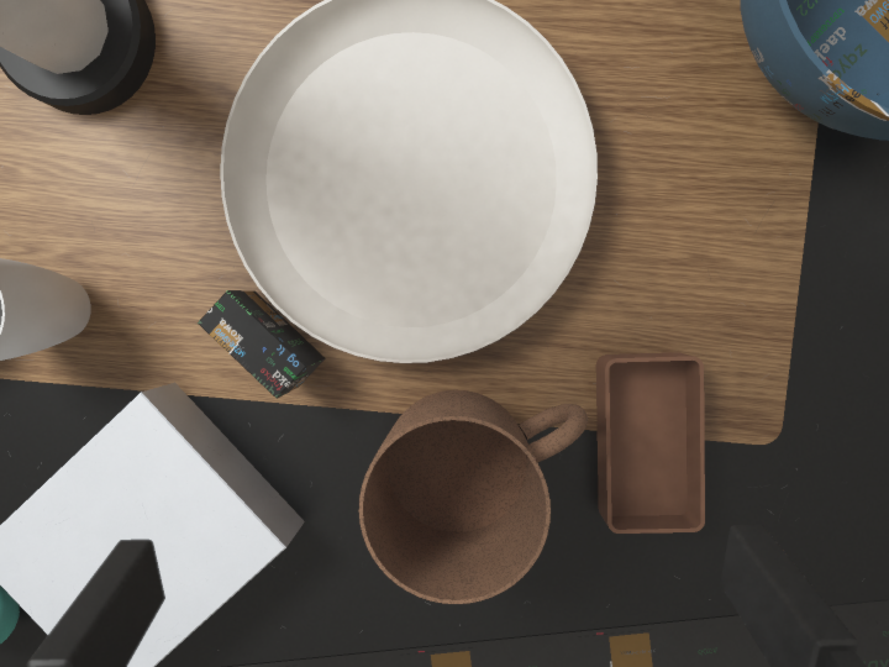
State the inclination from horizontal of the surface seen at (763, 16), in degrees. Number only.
86
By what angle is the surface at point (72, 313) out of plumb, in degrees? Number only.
9
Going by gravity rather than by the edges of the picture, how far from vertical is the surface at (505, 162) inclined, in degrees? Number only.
90
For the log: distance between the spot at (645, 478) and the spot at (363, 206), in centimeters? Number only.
23.8
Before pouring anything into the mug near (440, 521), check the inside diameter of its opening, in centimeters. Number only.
8.7
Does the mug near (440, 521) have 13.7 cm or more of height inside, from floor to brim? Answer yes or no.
No.
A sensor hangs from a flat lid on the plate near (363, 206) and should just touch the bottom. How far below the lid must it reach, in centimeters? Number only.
2.1
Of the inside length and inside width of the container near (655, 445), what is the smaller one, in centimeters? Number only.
5.1
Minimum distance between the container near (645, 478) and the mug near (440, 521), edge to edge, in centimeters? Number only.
2.1
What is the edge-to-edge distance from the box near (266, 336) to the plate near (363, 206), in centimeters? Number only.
0.7
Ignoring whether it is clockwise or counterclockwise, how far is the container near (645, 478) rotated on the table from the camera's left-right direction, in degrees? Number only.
88
